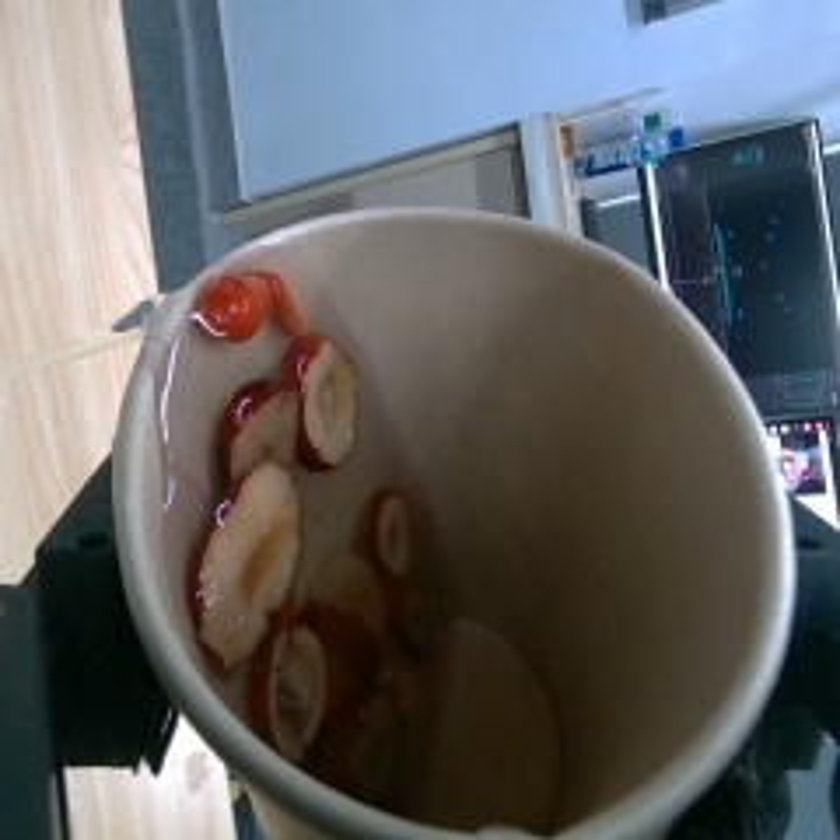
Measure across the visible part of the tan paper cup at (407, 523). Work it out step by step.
Physical size ~ 6.3 cm
Opposite edges: (120, 523), (785, 523)
Size in the image = 785 - 120 = 665 px
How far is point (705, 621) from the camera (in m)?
0.08
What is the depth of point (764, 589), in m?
0.07
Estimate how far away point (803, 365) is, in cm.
161.7
